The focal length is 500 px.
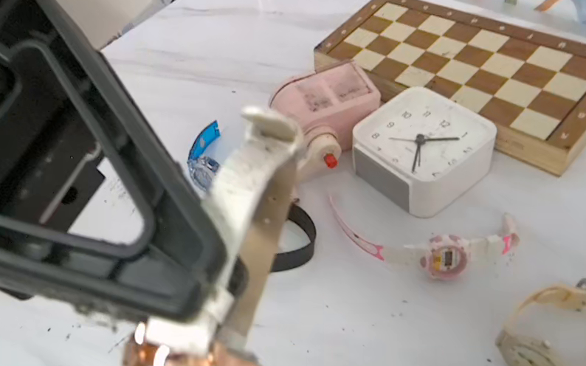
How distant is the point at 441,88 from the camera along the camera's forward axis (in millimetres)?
499

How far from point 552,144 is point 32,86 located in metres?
0.426

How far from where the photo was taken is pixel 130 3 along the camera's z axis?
13.8cm

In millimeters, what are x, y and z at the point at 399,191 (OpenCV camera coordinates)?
(80, 5, 440)

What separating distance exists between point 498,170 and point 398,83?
0.365 ft

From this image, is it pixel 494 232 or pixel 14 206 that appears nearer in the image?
pixel 14 206

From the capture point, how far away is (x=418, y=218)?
44.5 cm

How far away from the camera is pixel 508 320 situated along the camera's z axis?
38.6 centimetres

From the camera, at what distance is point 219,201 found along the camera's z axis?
0.323 ft

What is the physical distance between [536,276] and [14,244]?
38.7 cm

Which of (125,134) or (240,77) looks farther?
(240,77)

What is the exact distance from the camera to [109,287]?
0.085 meters

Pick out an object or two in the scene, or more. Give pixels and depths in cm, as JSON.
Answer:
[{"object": "chessboard", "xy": [478, 71], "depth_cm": 50.8}, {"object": "pink watch", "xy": [440, 255], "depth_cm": 39.8}, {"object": "cream-strapped watch", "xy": [563, 336], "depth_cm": 37.9}, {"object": "white clock", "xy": [425, 147], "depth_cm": 44.7}]

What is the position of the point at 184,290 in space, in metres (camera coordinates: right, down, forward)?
(-0.019, 0.017, 0.083)

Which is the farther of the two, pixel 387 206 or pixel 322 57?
pixel 322 57

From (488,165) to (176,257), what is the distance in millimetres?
415

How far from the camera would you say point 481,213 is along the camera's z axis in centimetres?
44.5

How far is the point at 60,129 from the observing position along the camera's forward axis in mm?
109
